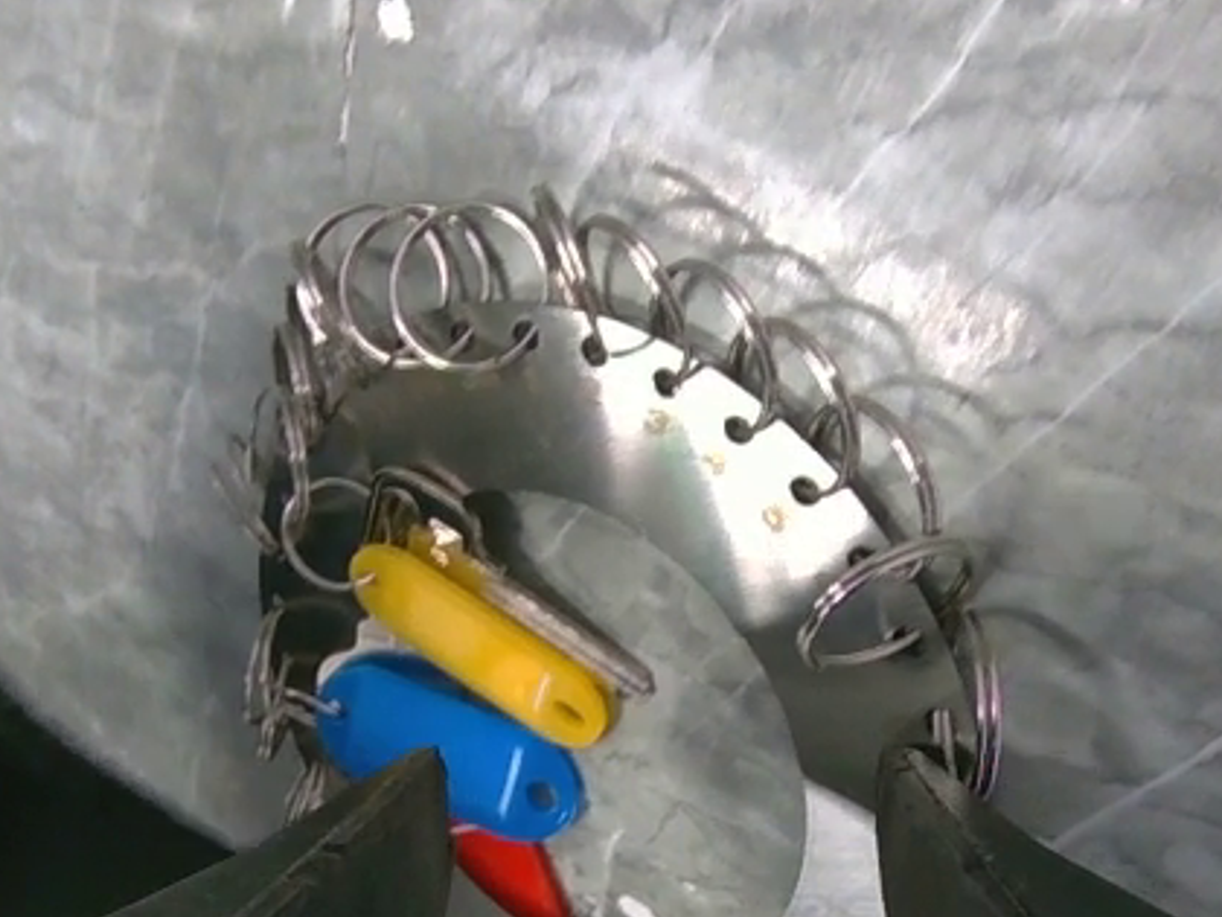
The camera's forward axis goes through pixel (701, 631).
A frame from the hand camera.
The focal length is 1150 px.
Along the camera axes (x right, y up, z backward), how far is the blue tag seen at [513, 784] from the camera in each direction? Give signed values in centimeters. (-3.1, -2.5, -18.8)
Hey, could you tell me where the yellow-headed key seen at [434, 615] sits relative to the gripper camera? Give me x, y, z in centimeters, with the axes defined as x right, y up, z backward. (-4.1, 0.3, -17.9)
